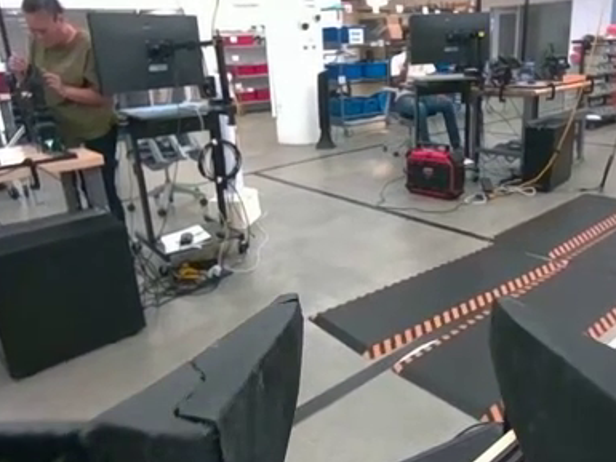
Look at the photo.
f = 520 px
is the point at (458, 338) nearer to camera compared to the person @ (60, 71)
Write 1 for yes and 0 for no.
1
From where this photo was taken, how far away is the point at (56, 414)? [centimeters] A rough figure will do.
Roughly 211 centimeters.
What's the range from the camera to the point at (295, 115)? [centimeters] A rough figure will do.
Maybe 588 centimeters.
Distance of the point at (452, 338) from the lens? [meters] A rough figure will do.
That's 2.29 meters.
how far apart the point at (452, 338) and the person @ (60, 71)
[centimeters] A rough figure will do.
Approximately 242 centimeters.
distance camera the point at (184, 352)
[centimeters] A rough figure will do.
Its depth is about 244 centimeters.
